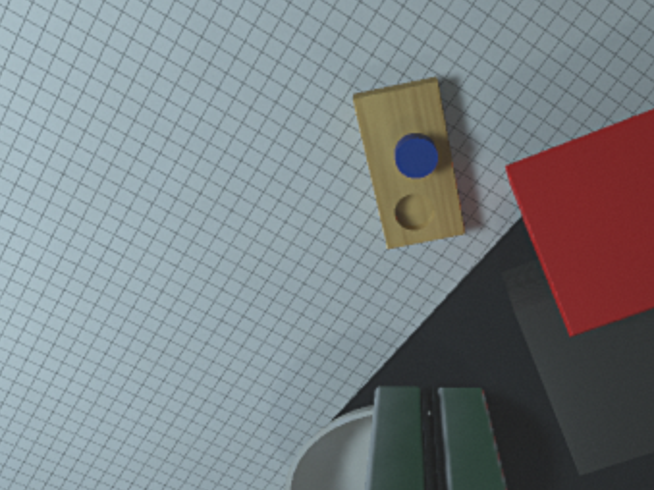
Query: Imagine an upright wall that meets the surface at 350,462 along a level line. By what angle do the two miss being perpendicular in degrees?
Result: Approx. 0°
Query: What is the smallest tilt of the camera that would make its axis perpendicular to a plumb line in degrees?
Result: Approx. 62°
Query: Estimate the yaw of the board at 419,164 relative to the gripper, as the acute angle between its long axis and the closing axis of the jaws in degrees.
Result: Approx. 78°
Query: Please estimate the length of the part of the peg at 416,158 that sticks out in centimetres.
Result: Approx. 0.7 cm
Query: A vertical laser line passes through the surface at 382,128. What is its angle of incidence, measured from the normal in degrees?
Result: Approx. 0°
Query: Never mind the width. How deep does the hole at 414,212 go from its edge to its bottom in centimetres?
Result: Approx. 0.5 cm
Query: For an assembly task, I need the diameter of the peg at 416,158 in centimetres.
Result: Approx. 1.9 cm
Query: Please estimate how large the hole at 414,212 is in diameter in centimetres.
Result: Approx. 1.9 cm
